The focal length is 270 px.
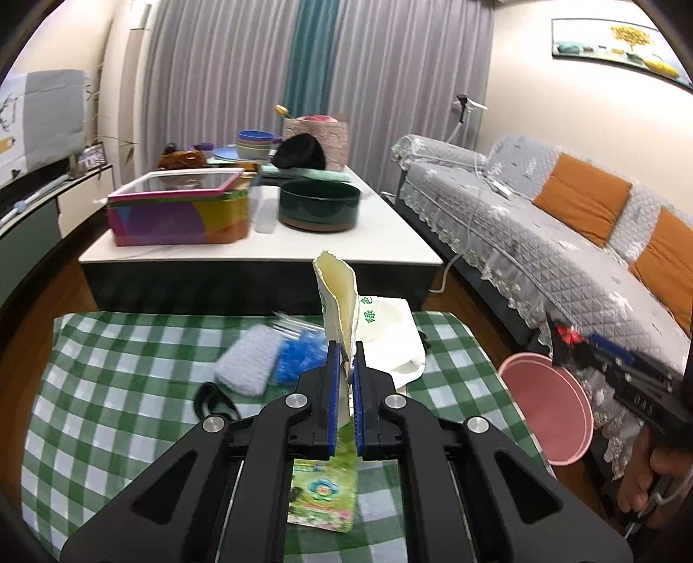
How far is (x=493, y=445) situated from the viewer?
0.05 metres

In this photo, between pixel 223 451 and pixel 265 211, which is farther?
pixel 265 211

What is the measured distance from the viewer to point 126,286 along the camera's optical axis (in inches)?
12.01

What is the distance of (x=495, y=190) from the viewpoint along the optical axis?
3.937 ft

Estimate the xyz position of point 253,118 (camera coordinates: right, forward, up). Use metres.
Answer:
(-0.724, 1.691, 1.268)

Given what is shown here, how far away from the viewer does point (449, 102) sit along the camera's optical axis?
1833mm

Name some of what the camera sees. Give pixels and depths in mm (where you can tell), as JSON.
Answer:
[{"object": "checked table", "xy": [108, 390]}, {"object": "cream paper bag", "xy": [342, 302], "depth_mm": 129}]

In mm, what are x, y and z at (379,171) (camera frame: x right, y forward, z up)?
(285, 2161, 962)

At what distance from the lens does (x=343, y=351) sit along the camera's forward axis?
0.386 feet

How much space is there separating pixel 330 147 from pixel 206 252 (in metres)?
0.61

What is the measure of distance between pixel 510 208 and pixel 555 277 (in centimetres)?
40.7

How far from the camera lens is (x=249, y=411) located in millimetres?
256

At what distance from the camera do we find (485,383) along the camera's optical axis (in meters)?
0.33

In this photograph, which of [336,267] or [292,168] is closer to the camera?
[336,267]

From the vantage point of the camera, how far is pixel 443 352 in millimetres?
372

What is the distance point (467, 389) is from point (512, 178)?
1697mm

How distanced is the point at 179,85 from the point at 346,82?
1.35m
